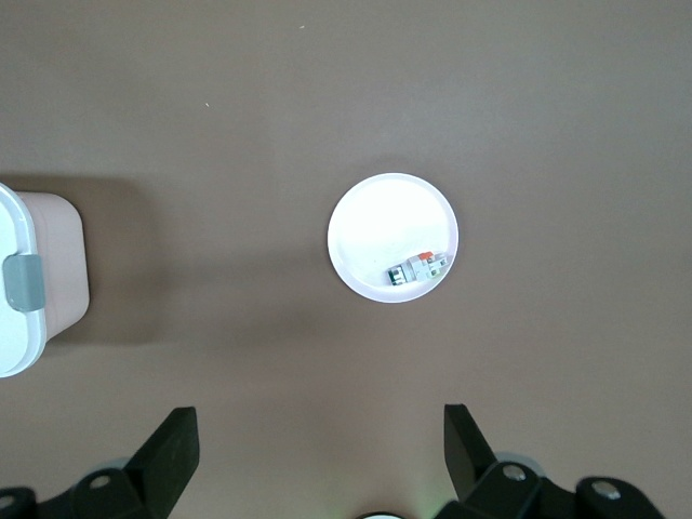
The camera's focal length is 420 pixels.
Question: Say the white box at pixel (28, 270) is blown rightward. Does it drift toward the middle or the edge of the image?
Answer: The middle

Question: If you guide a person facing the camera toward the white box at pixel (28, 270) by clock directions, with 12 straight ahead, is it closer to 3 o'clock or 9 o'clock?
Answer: 3 o'clock

